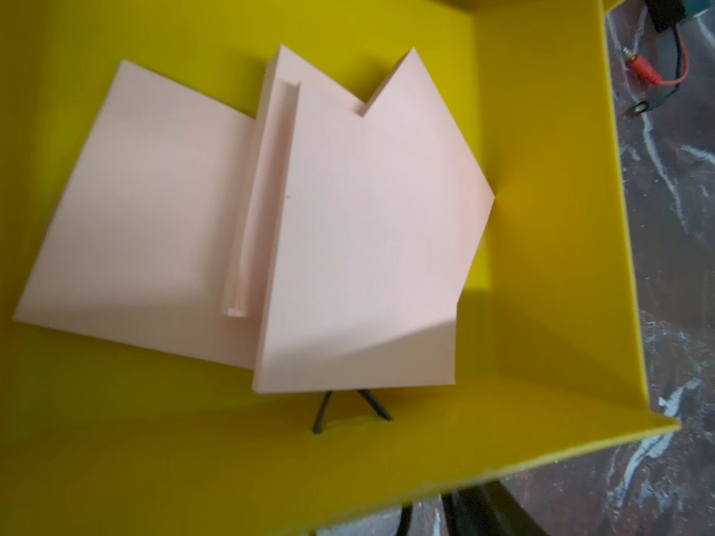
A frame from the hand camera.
Out of the spot at pixel (613, 163) and the spot at pixel (435, 492), the one further from the camera is the spot at pixel (613, 163).
Measured from the camera, the spot at pixel (248, 146) is 101 mm away.
The spot at pixel (658, 439) has a depth from the camera of 206 mm.
From the look of it, the spot at pixel (23, 348) is 78 mm from the camera.
The distance from the camera to the spot at pixel (283, 226) is 76 mm.
The depth at the spot at pixel (23, 117) is 78 mm.
